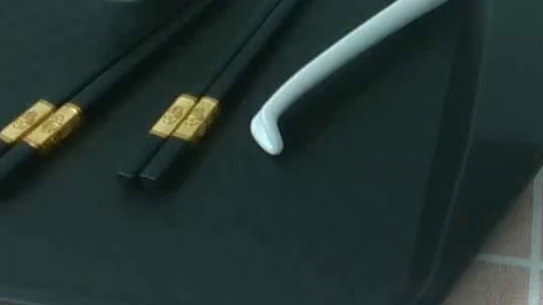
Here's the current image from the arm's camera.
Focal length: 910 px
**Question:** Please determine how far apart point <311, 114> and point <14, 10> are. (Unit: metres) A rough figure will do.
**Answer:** 0.14 m.

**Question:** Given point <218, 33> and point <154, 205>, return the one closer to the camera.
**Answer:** Point <154, 205>.

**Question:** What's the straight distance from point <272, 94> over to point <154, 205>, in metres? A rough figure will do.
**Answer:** 0.06 m.

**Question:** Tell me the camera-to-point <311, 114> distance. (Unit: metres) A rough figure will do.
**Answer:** 0.32 m.

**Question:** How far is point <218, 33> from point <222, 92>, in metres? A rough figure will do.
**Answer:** 0.04 m.

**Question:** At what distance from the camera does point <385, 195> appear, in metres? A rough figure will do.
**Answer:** 0.30 m.

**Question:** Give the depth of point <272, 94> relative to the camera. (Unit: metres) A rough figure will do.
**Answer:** 0.33 m.

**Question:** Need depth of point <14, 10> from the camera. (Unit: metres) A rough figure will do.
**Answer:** 0.38 m.

